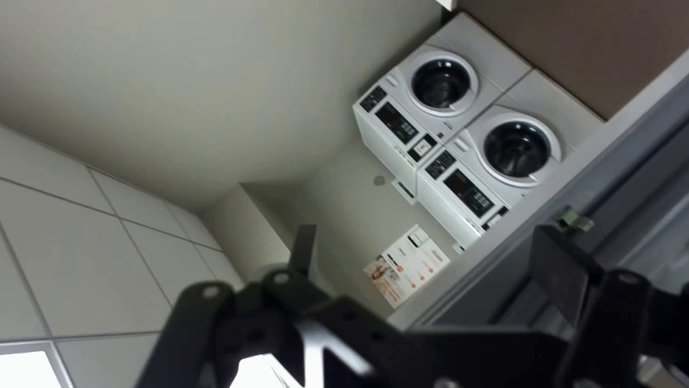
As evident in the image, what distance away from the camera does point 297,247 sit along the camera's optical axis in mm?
137

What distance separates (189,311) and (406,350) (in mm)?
56

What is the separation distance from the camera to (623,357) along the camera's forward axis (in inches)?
3.08

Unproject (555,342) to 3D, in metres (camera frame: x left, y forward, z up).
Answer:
(-0.049, 0.093, -0.035)

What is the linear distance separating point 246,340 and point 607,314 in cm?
9.3

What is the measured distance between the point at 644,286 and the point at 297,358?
9.9cm

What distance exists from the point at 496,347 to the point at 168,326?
0.077 meters

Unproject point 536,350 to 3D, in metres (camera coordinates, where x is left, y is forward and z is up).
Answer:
(-0.043, 0.090, -0.035)

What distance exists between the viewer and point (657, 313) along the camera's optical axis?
0.368ft

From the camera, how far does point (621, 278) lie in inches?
4.52

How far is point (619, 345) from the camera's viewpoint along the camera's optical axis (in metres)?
0.083

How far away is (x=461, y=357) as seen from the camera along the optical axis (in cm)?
8.7

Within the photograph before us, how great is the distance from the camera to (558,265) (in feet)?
0.452

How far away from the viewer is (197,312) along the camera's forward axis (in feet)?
0.326

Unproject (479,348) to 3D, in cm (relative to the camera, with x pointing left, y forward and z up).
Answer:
(-3.0, 9.0, -3.5)

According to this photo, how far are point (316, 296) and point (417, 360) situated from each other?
37mm

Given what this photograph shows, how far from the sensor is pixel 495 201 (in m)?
2.209
